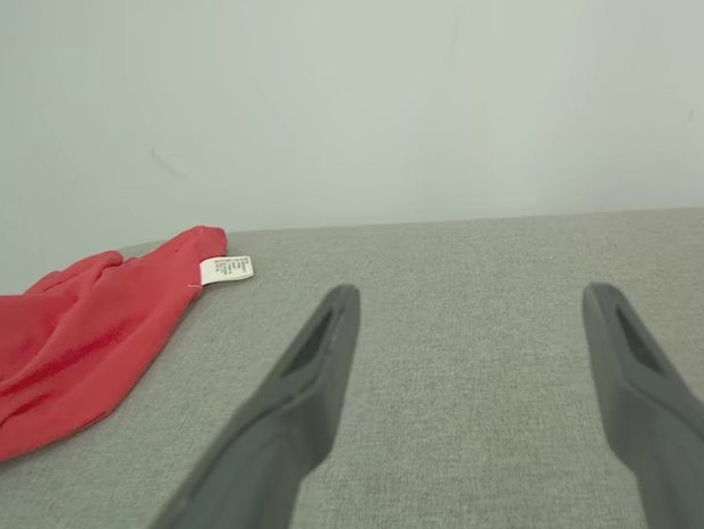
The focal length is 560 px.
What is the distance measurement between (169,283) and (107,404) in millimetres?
108

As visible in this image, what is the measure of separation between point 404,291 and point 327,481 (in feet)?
0.463

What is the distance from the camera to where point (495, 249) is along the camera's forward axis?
0.368 meters

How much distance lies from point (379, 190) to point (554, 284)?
1.027 ft

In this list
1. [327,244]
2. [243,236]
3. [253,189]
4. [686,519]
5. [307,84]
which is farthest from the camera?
[253,189]

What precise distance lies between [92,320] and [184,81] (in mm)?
329

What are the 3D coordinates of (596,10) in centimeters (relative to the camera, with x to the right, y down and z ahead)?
(22.5, -23.7, 48.1)

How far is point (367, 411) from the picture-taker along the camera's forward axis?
252mm

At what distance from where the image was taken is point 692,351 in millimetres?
239

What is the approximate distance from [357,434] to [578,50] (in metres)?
0.435

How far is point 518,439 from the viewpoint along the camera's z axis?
21.8cm

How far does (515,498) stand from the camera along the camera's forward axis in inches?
7.73

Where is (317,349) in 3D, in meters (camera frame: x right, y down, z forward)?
(-0.005, 0.013, 0.089)

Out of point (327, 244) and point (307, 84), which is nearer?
point (327, 244)

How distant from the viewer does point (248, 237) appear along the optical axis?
46.8cm

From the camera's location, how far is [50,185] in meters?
0.668

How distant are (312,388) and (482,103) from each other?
509 millimetres

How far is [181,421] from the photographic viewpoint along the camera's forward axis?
10.85 inches

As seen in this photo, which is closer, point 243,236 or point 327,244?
point 327,244

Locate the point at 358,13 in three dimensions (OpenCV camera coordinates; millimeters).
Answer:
(8, -234, 526)

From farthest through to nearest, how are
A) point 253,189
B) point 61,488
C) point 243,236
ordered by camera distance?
point 253,189 → point 243,236 → point 61,488

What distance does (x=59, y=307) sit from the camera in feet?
1.225

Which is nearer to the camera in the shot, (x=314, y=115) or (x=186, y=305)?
(x=186, y=305)
